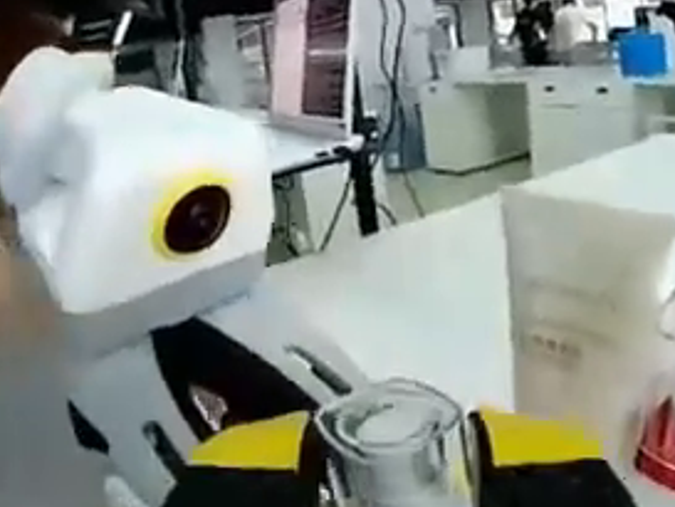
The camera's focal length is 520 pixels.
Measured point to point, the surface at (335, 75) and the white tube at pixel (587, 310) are 0.61 m apart.
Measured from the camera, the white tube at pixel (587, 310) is 0.13 m away.
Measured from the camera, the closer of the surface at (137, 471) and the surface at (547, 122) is the surface at (137, 471).
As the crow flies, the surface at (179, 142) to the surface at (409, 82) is 4.16 m.
